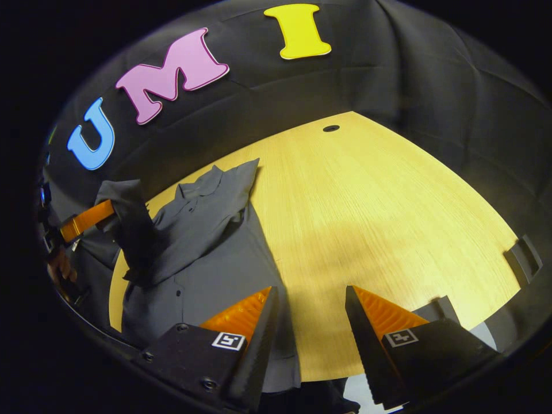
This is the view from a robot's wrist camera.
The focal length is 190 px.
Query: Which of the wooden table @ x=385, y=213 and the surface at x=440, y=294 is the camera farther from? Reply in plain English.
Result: The wooden table @ x=385, y=213.
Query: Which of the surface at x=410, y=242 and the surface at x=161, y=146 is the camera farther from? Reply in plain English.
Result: The surface at x=161, y=146.
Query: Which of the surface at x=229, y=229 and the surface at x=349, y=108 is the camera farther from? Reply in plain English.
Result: The surface at x=349, y=108.
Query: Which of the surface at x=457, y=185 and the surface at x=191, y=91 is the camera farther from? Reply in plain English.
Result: The surface at x=191, y=91.
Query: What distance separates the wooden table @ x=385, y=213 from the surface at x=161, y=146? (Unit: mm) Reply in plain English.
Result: Around 726 mm.
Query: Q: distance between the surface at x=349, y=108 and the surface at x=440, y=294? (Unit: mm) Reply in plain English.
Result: Straight line: 707 mm.
